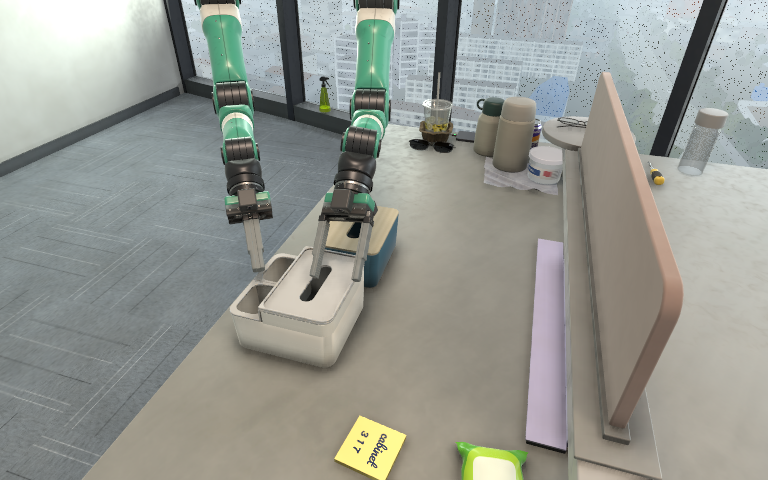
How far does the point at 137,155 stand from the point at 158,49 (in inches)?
52.56

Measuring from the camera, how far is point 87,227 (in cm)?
251.3

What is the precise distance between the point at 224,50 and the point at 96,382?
1.287 m

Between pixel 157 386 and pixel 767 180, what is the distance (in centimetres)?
206.4

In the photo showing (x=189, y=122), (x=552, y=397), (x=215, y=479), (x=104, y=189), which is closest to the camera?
(x=215, y=479)

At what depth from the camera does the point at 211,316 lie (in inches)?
77.26

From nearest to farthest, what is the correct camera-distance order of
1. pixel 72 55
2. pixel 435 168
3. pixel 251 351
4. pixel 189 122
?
pixel 251 351
pixel 435 168
pixel 72 55
pixel 189 122

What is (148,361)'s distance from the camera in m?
1.760

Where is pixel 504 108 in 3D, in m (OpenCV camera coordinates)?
(0.341, -0.372, 1.336)

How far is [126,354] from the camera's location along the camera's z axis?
1.787 m

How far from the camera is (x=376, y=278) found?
0.949m

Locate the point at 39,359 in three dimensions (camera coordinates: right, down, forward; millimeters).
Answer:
(-1285, 446, 1763)

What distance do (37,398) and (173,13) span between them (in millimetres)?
3584

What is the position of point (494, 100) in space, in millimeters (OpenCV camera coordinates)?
(336, -425, 1439)

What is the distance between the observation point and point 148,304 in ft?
6.624

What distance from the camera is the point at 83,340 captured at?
184.4 cm

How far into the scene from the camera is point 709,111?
1329 mm

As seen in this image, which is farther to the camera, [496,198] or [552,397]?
[496,198]

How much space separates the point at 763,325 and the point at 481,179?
730mm

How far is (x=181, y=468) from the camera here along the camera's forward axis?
64.3 cm

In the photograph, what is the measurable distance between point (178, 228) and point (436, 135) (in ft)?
5.289

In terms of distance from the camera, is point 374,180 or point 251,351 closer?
point 251,351

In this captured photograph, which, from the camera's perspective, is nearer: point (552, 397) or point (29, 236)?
point (552, 397)
